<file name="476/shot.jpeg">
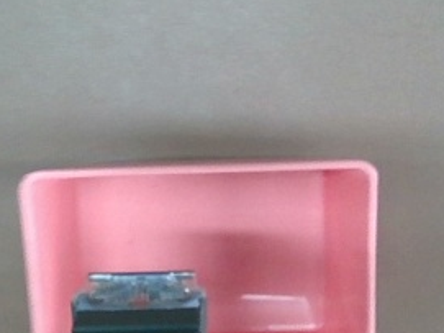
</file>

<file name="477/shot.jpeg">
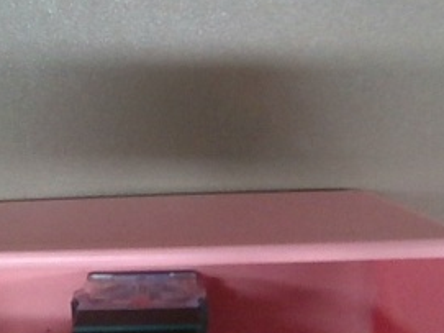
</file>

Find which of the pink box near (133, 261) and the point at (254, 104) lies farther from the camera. the point at (254, 104)
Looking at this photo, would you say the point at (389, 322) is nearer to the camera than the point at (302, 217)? no
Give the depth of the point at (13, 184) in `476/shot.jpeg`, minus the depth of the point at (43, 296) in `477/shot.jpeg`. 5.2 inches
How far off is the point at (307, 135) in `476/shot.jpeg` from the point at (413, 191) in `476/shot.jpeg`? 2.4 inches
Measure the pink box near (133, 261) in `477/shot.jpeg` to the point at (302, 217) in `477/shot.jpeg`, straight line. 1.9 inches
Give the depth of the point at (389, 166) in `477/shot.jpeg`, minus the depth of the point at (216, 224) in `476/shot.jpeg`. -5.3 inches
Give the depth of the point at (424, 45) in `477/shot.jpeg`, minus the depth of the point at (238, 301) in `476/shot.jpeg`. -5.9 inches
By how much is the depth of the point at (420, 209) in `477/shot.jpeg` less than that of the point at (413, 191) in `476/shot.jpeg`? 5.4 inches
